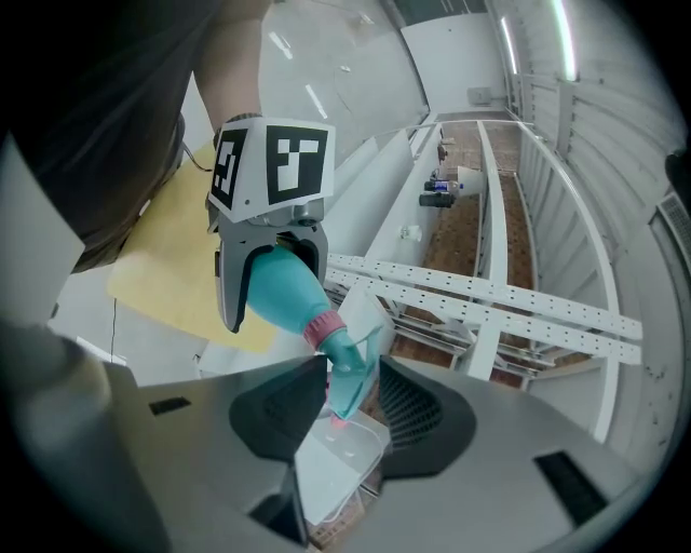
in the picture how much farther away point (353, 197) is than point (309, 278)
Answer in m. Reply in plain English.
0.925 m behind.
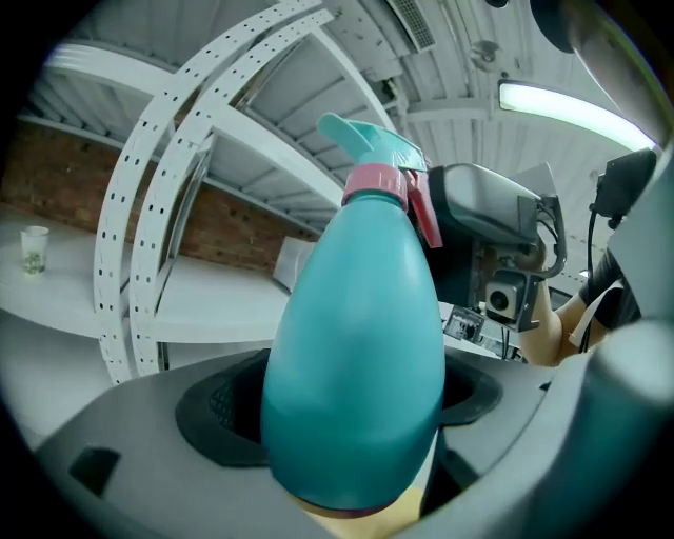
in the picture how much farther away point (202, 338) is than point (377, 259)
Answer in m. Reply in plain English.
0.198 m behind.
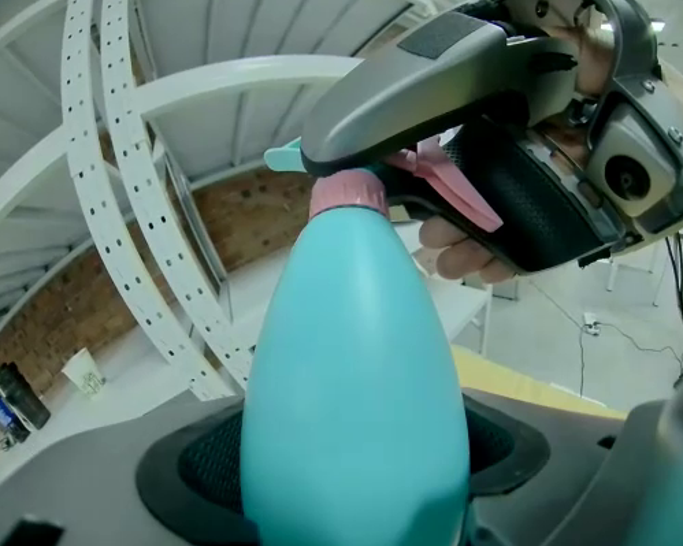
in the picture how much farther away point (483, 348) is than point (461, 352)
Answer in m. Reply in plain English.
0.539 m behind.
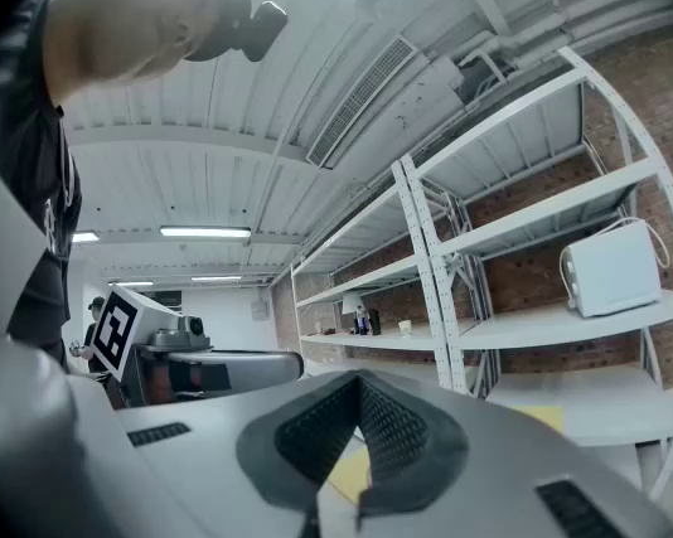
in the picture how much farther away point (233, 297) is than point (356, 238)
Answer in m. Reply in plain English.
4.293 m behind.
